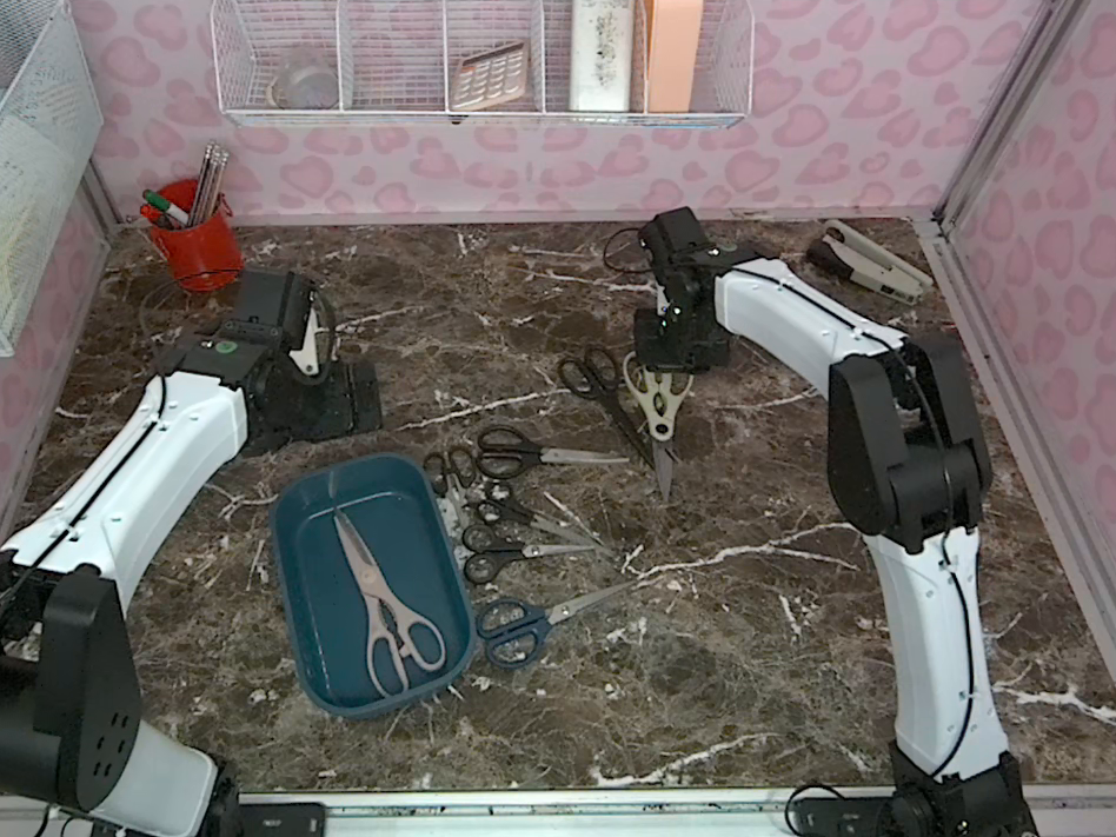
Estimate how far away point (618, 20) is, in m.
0.94
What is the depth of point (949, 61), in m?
1.09
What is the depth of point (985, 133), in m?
1.14
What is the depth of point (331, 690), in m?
0.83
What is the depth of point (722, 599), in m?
0.89
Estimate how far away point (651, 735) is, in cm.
81.0
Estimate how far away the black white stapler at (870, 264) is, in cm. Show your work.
Edges: (818, 233), (921, 295)
Real size ≈ 14.9 cm
Apparent size = √((921 − 818)² + (295 − 233)²) = 120 px
Focal length ≈ 880 px
Depth = focal length × real size ÷ apparent size = 880 × 14.9 ÷ 120 = 109.3 cm
